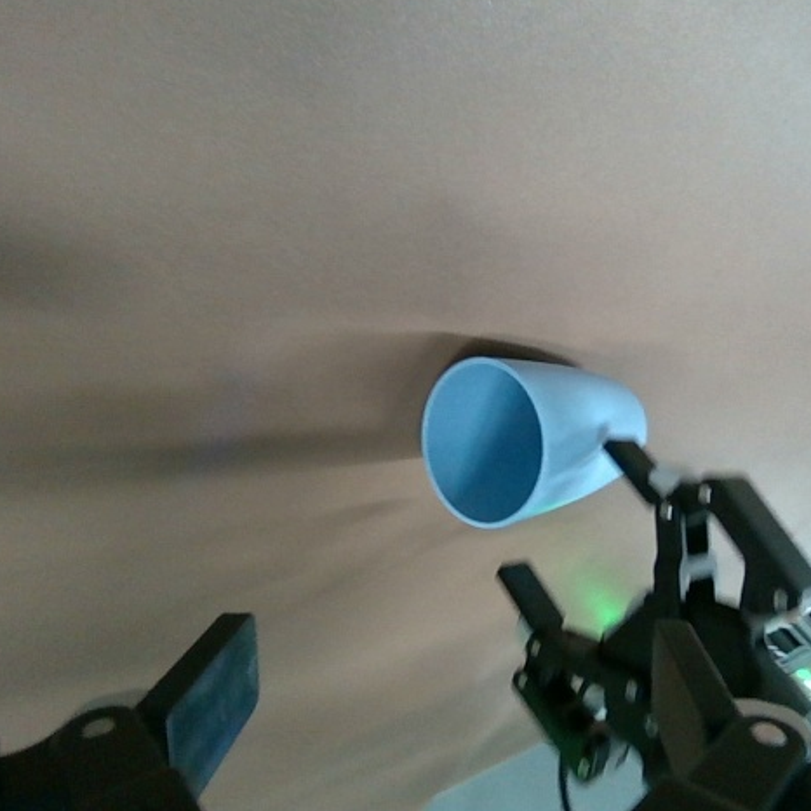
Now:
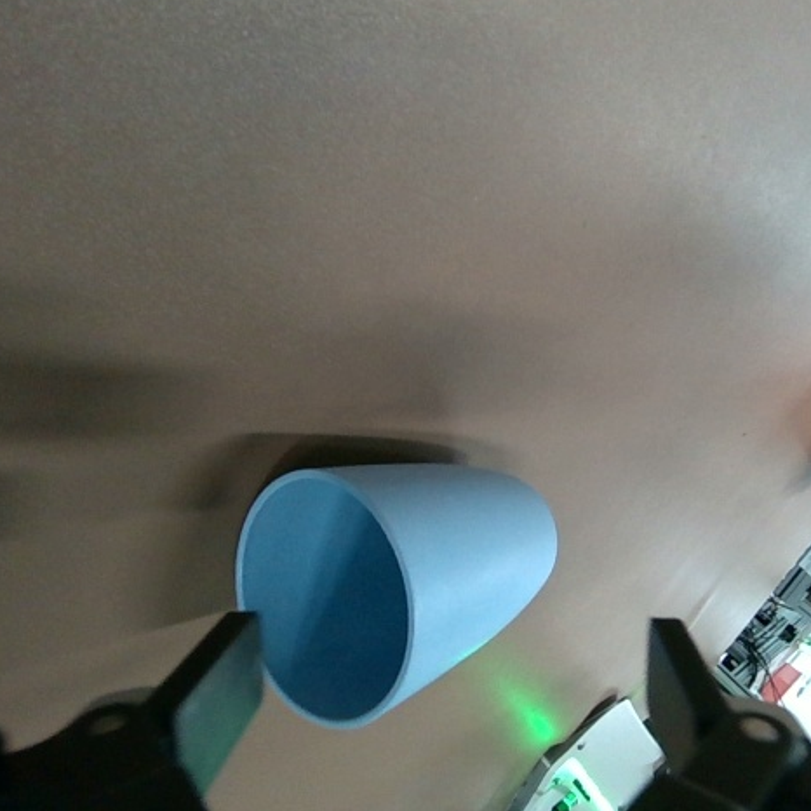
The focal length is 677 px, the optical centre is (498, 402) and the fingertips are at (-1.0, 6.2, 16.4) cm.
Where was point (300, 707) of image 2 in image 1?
[458, 512]
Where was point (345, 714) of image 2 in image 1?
[489, 518]
